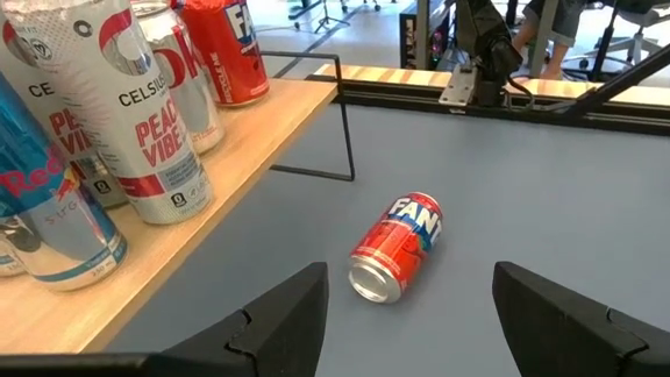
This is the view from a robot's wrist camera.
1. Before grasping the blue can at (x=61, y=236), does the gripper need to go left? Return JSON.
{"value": true}
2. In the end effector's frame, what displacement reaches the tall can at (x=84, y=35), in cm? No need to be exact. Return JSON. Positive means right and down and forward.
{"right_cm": -16, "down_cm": -7, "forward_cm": 11}
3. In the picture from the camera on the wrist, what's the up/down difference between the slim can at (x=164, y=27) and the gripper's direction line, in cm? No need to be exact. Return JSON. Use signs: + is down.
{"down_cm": -9}
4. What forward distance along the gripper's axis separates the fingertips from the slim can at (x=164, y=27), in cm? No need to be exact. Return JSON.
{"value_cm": 22}
